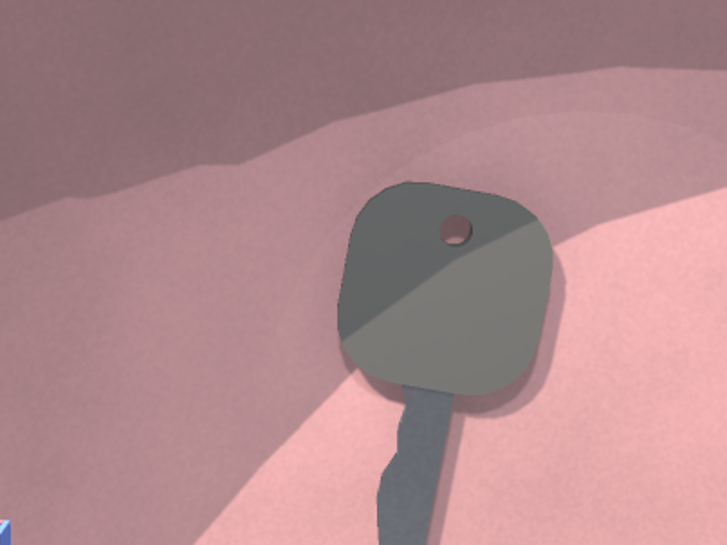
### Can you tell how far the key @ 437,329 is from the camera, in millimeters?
~134 mm

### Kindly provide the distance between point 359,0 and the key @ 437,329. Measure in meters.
~0.040 m

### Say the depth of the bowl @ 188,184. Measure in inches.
~5.1 in

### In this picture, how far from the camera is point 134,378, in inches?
~5.3 in

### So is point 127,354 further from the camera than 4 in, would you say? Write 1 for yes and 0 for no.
1

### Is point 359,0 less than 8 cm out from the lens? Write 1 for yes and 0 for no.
0

